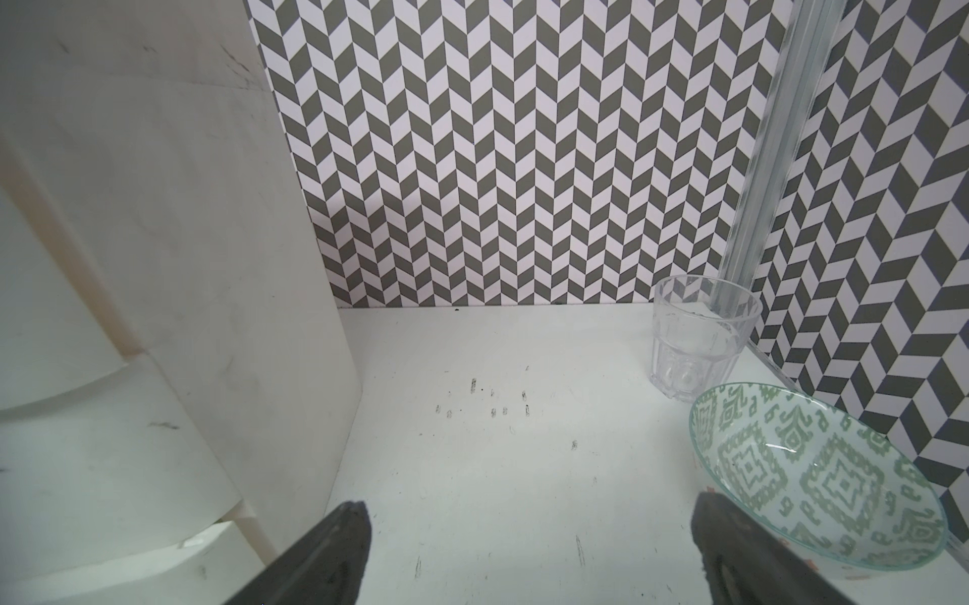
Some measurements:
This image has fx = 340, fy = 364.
Need to know: does aligning with the green-patterned bowl @ [815, 475] require a leftward move of the jaws?
=> No.
What's the forward offset of the green-patterned bowl @ [815, 475] from the fingertips along the tool axis? Round it. Use a full sentence.
=> In the pointing direction, the distance still to close between the jaws and the green-patterned bowl @ [815, 475] is 0.09 m.
